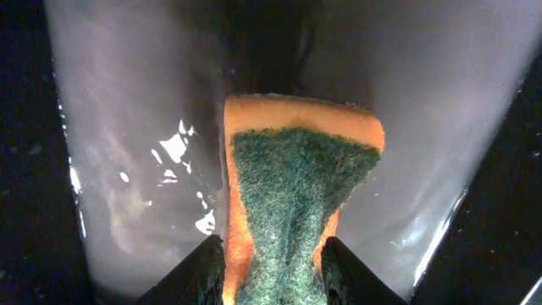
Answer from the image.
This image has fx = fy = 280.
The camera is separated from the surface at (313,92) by 4 inches.
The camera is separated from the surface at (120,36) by 4 inches.
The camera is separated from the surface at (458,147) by 5 inches.
